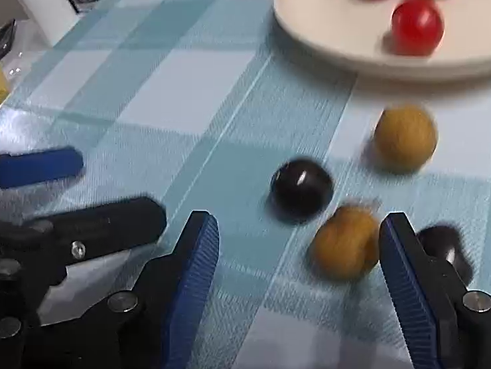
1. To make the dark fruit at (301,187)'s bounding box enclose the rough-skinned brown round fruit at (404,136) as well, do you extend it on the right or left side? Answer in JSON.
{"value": "right"}
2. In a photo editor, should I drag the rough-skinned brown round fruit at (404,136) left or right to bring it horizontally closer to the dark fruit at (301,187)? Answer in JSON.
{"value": "left"}
